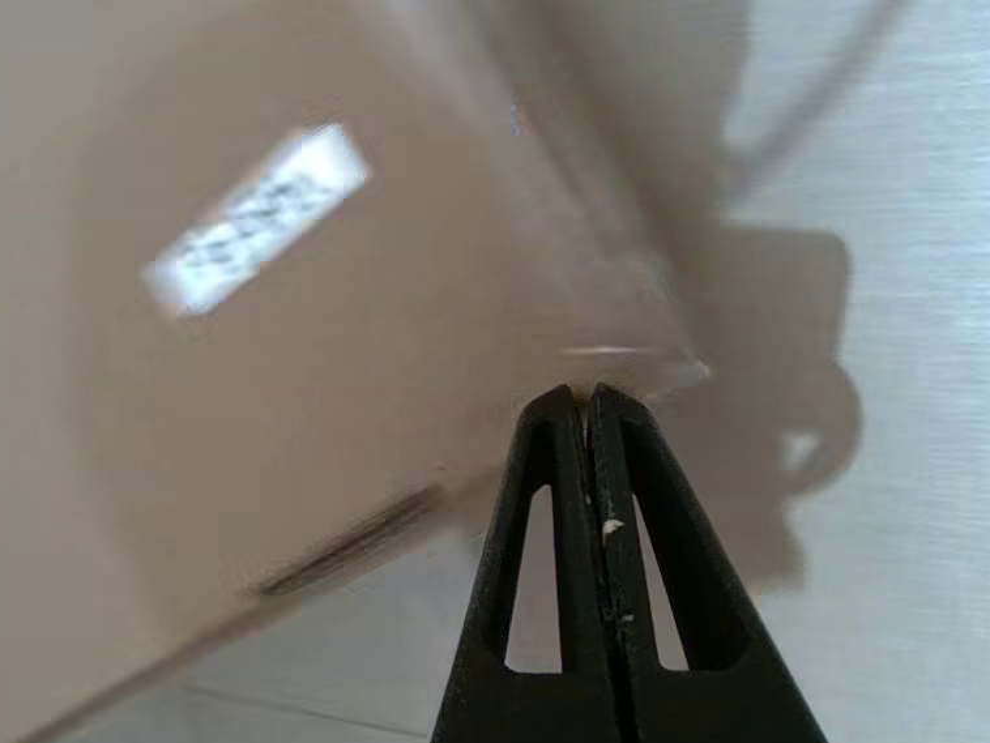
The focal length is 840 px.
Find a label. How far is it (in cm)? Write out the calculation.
Position in the image: (257, 217)
Opposite edges: (230, 191), (283, 252)
Size in pixels = √((283 - 230)² + (252 - 191)²) = 81 px
Real size ≈ 2.1 cm
Depth = focal length · real size / size in pixels = 840 · 2.1 / 81 = 21.8 cm
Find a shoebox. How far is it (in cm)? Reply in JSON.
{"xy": [3, 359], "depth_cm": 26.7}
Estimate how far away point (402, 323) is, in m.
0.21
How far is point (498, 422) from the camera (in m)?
0.21
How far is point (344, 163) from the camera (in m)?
0.20
